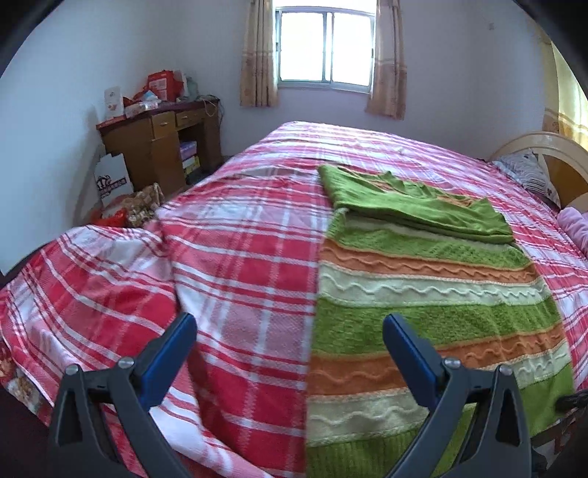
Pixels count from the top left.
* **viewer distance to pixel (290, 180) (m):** 0.40
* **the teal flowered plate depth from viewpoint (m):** no teal flowered plate in view
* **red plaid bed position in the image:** (239, 257)
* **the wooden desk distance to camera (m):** 1.27
